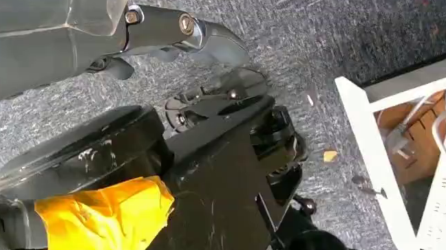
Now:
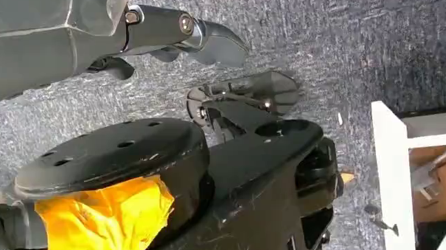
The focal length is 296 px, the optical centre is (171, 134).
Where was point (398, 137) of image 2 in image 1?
[363, 104]
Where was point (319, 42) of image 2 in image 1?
[275, 34]
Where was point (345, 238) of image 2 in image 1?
[343, 215]
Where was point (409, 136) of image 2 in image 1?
[371, 100]
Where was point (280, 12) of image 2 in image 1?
[233, 13]
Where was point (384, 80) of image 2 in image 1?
[340, 56]
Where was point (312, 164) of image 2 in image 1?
[272, 131]
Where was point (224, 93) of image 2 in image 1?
[198, 97]
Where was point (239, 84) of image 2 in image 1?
[211, 87]
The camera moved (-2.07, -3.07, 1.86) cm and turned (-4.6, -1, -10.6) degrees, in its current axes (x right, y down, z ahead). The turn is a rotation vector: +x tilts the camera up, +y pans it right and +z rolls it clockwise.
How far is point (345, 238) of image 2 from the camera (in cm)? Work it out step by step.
Match in image 1: (343, 215)
Lens distortion: small
Corrected for the turn = (343, 215) rotated by (4.6, 1, 10.6) degrees = (330, 221)
Disparity in y = 221 − 238 = -17 px
Pixels from centre = 221 − 134 = 87 px
Depth = (focal length × move down − pixels from centre × move ahead) ÷ disparity = (296 × (-3.07) − 87 × 1.86) ÷ (-17) = (-908.72 − 161.82) ÷ (-17) = -1070.54 ÷ (-17) = 63.0 cm
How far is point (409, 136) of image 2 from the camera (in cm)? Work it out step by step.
Match in image 1: (371, 100)
Lens distortion: small
Corrected for the turn = (371, 100) rotated by (4.6, 1, 10.6) degrees = (385, 114)
Disparity in x = 385 − 409 = -24 px
Pixels from centre = 385 − 171 = 214 px
Depth = (focal length × move right − pixels from centre × move ahead) ÷ disparity = (296 × (-2.07) − 214 × 1.86) ÷ (-24) = (-612.72 − 398.04) ÷ (-24) = -1010.76 ÷ (-24) = 42.1 cm
